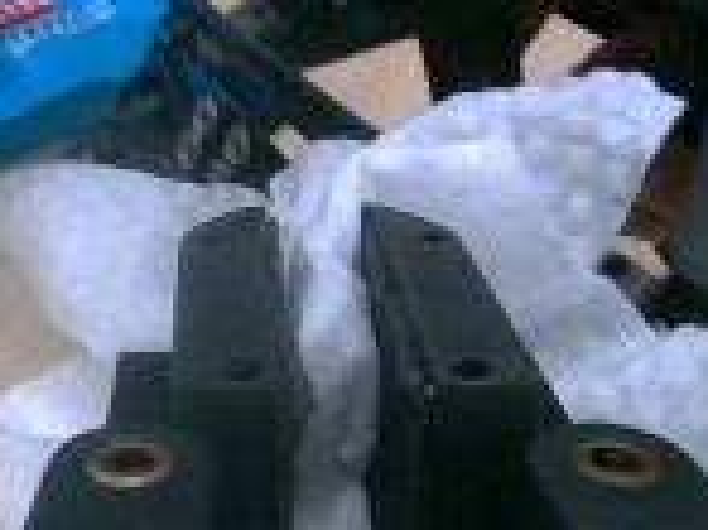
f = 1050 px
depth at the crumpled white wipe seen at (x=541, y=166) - 13 centimetres
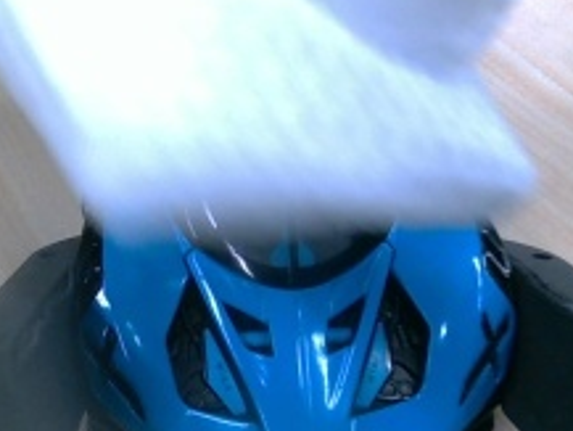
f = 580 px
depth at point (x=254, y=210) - 8 centimetres
